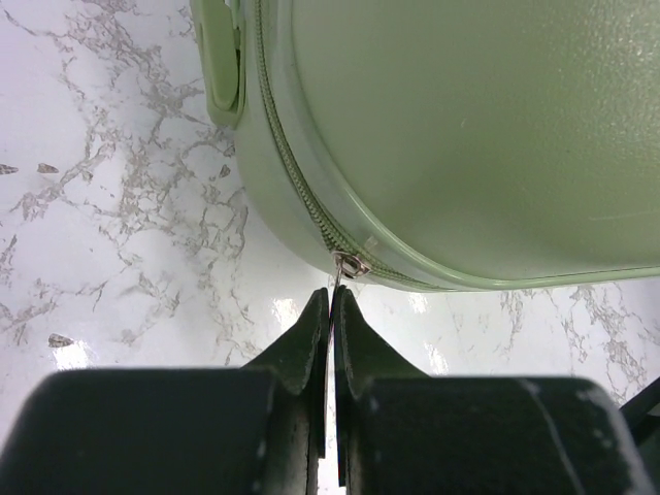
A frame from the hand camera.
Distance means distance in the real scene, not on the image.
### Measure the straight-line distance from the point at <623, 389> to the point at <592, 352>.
5.2 cm.

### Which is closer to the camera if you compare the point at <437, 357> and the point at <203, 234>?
The point at <203, 234>.

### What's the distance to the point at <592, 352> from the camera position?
35.9 cm.

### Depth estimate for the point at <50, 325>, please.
20.3 cm.

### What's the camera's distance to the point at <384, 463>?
3.1 cm.

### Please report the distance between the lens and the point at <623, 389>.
36.9 cm.

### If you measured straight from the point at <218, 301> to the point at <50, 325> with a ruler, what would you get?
8.4 cm.

